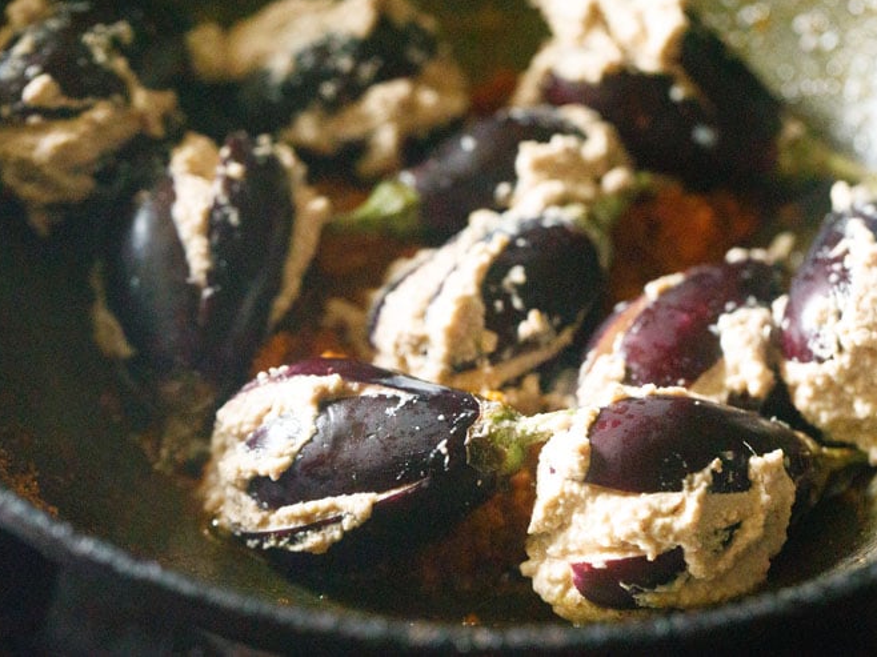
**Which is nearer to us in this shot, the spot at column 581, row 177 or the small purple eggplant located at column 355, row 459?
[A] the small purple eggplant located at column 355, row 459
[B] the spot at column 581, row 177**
A

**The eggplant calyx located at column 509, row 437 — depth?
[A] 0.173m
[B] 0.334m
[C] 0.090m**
B

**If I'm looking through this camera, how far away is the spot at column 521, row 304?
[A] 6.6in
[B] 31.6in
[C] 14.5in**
C

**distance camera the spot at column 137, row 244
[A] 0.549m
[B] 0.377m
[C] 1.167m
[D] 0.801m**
B

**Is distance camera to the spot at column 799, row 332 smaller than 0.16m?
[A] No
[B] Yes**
A

